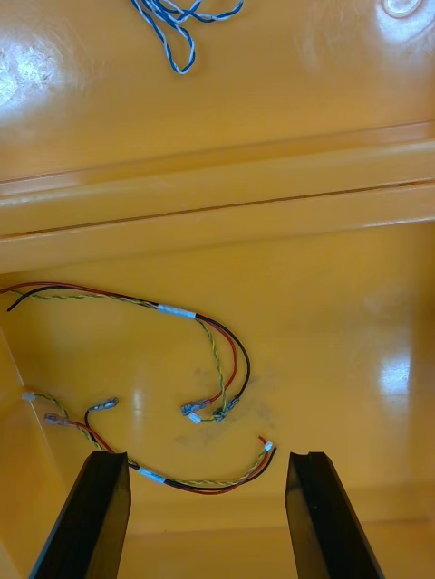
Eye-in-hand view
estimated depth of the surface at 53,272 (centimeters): 21.9
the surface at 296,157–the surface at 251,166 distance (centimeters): 1.7
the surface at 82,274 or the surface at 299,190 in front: surface at 299,190
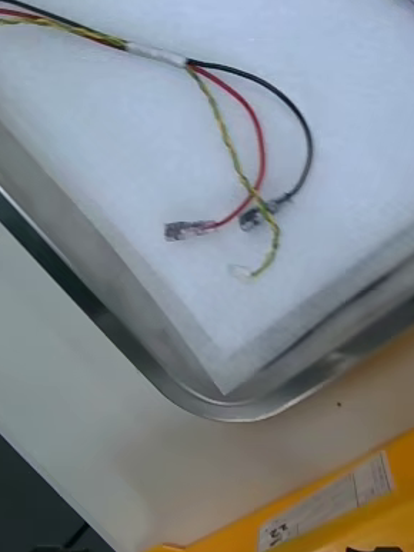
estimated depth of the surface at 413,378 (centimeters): 24.7
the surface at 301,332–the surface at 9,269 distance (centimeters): 14.6
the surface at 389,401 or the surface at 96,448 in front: surface at 389,401
